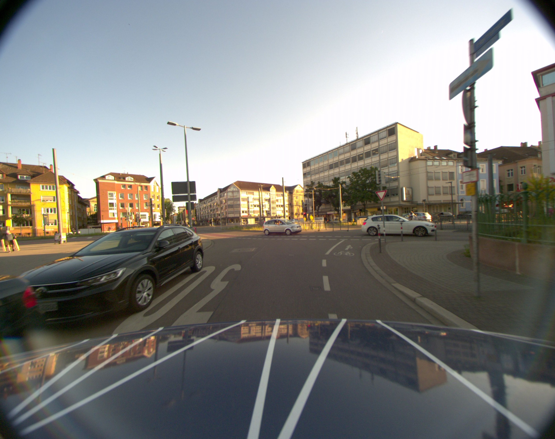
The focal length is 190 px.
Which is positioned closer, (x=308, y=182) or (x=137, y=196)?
(x=308, y=182)

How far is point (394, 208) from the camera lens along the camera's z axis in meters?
44.5

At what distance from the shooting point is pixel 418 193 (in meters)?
40.2

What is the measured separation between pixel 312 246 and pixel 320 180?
162 ft

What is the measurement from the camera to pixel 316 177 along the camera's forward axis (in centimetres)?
5829

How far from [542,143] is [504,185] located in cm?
4122

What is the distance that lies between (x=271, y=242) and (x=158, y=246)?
8.80 m

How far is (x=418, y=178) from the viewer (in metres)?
40.1

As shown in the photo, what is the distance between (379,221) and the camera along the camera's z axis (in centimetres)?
1419

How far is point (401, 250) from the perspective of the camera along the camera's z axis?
27.0 feet

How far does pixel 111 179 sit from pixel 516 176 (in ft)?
369

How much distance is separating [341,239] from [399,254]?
550cm

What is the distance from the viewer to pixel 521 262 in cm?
390

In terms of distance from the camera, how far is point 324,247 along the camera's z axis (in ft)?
33.2

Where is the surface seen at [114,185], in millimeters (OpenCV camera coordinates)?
(-53656, -11593, 63504)

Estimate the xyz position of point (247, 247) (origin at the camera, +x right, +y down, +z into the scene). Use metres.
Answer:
(-1.91, 1.57, 11.86)

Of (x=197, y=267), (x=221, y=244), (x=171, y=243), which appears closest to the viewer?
(x=171, y=243)

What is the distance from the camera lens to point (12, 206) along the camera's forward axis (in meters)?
50.6

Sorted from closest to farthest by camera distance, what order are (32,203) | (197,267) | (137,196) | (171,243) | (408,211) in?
1. (171,243)
2. (197,267)
3. (408,211)
4. (32,203)
5. (137,196)

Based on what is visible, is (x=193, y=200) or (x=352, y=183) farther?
(x=352, y=183)

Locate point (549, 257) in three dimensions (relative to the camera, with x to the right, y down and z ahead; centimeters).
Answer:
(483, 64, 348)

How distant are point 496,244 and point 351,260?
3.66 metres

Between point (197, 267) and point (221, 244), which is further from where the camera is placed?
point (221, 244)
